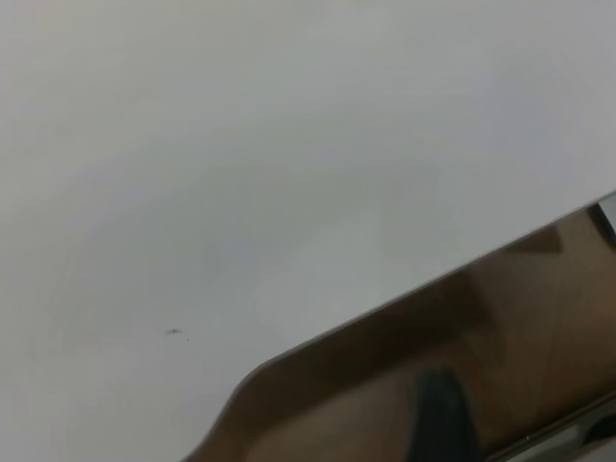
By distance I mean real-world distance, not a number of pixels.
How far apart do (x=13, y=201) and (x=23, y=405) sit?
3.82 inches

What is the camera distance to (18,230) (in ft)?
1.152

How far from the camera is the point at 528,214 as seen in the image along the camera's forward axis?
34.4 cm

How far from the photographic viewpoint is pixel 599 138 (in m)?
0.354

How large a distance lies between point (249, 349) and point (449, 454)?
240 millimetres

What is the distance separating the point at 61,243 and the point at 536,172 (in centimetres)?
22.9

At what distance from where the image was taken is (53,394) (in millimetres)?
327

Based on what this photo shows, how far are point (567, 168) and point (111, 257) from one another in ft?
0.725

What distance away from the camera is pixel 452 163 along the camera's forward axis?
355 millimetres

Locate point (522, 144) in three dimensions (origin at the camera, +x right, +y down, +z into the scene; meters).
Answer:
(0.104, -0.042, 0.356)

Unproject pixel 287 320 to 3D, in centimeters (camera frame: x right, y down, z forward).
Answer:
(-0.9, 4.1, 33.3)

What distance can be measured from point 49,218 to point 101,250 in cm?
3.1

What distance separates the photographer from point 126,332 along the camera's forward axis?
334 mm

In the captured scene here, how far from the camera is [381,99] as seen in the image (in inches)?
14.36

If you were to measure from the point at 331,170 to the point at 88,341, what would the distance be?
0.138 m

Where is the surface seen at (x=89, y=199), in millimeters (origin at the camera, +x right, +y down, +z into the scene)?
(-105, -15, 356)

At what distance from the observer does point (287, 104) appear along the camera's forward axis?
0.365 metres

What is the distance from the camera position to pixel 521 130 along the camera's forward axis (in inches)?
14.12
